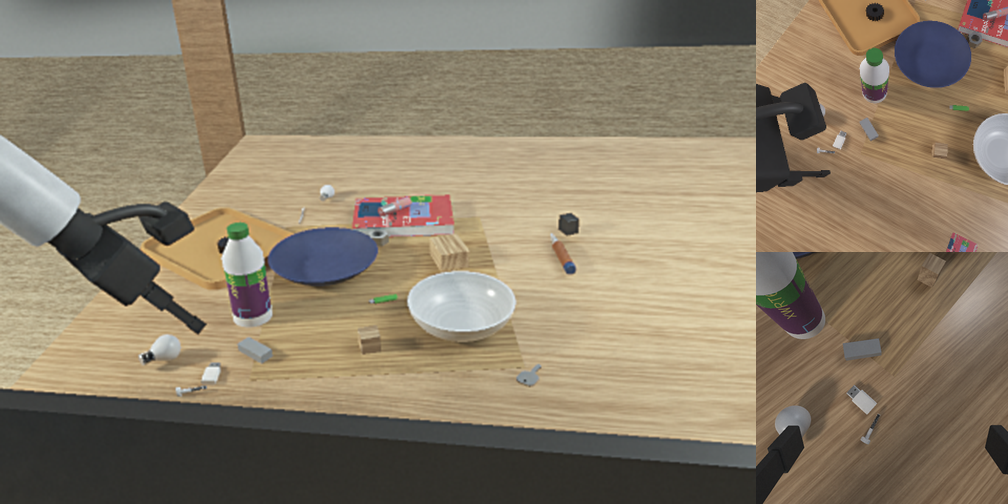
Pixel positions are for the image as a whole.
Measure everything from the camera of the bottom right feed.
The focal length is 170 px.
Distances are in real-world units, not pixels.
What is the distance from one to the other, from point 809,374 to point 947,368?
0.624ft

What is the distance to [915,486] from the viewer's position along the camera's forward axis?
0.209m

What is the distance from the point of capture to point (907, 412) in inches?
8.88

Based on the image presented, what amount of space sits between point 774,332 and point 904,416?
0.693 feet

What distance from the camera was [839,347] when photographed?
240 millimetres

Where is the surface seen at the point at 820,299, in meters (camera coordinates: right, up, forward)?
(-0.090, 0.114, 0.253)

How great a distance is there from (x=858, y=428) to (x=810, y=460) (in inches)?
2.63

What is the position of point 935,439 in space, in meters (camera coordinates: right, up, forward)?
(0.069, -0.080, 0.220)

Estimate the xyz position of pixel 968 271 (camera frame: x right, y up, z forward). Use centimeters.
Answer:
(14.0, 17.3, 27.3)

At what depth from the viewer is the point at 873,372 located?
0.235 meters

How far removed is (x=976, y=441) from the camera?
0.726 ft

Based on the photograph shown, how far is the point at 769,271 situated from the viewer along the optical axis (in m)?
0.137

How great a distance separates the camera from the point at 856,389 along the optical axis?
223mm

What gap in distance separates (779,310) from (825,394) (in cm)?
10.7

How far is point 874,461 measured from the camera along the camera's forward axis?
0.213 meters

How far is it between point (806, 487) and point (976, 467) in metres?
0.211

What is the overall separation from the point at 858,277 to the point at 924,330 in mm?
130

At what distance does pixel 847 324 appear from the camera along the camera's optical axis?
0.810 feet
